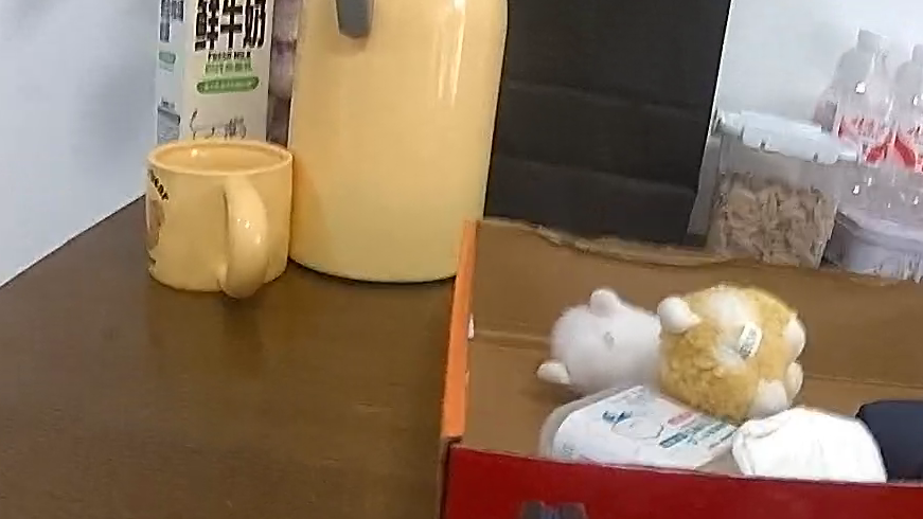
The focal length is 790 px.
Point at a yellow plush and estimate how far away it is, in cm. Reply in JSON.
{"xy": [731, 342], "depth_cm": 29.6}
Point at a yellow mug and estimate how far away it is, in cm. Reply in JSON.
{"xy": [219, 199], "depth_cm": 42.6}
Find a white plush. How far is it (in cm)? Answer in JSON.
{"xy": [602, 342], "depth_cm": 36.7}
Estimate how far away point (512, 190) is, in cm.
63.3
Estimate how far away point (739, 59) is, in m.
0.702
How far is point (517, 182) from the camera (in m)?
0.631
